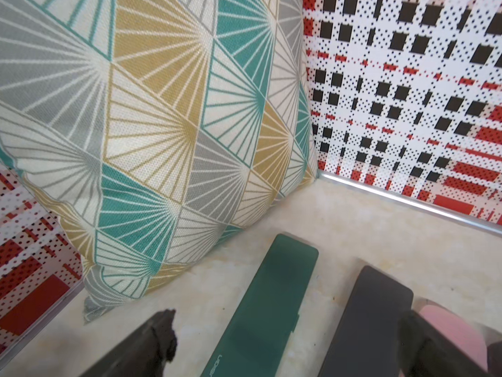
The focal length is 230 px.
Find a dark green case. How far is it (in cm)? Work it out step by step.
Position in the image: (241, 367)
Edge pixels: (235, 311), (288, 339)
Size in the image = sqrt((288 - 235)^2 + (339 - 311)^2) = 60 px
Real size: about 6.7 cm
Distance from the camera = focal length * real size / size in the image = 230 * 6.7 / 60 = 25.7 cm
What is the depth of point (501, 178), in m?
0.41
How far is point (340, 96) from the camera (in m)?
0.43
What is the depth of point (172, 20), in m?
0.18
